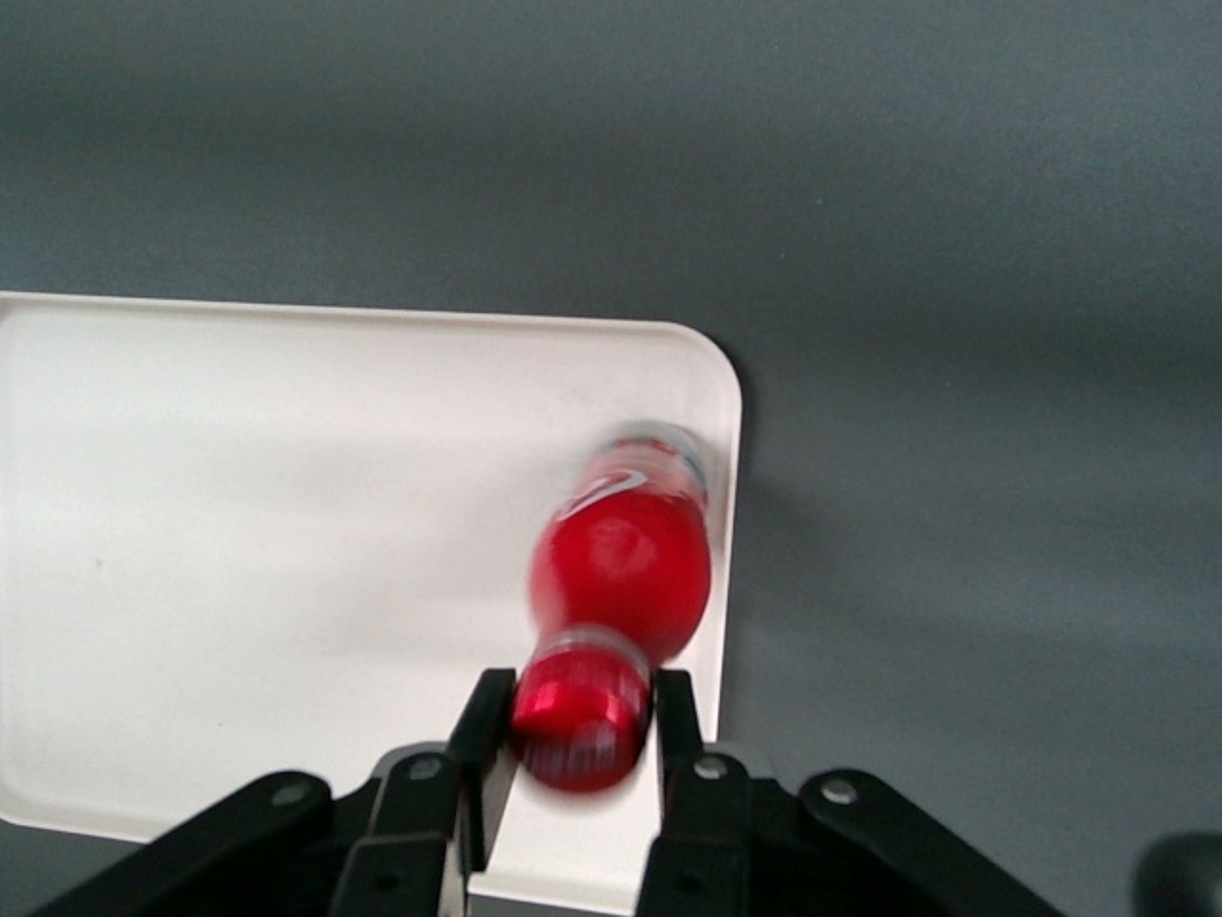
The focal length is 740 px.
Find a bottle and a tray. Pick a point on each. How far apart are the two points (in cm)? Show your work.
Bottle: pixel (621, 568), depth ~ 17.4 cm
Tray: pixel (273, 511), depth ~ 34.3 cm
Offset in the image plane ~ 16.2 cm
Depth offset = 34.3 - 17.4 = 16.9 cm
Total distance = sqrt(offset in the image plane**2 + depth offset**2) = sqrt(16.2**2 + 16.9**2) = 23.4 cm
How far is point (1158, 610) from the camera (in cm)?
30.0
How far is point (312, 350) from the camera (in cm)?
33.3
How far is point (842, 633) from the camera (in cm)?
31.7
